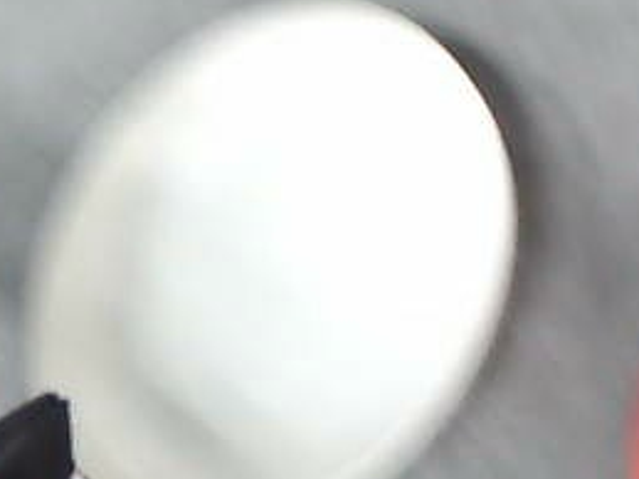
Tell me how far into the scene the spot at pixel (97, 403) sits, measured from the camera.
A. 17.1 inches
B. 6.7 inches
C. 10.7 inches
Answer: A
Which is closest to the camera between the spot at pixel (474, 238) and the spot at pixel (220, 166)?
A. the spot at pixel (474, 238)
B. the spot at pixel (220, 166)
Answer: A
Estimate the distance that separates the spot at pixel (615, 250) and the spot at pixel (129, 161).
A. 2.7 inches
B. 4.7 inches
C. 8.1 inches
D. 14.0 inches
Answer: C
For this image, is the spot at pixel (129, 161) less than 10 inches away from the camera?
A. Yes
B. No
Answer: B
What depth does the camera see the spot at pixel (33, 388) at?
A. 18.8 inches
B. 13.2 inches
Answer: A
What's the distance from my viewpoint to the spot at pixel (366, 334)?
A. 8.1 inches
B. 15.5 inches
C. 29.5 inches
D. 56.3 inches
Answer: B
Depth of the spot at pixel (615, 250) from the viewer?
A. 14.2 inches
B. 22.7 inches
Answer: A
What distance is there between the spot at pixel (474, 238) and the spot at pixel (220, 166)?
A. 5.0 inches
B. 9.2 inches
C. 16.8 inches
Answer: A
